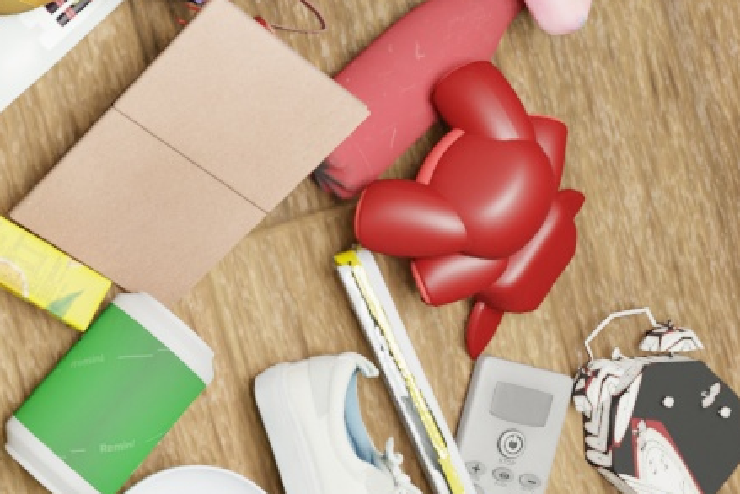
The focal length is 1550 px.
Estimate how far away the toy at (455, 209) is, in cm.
109.4
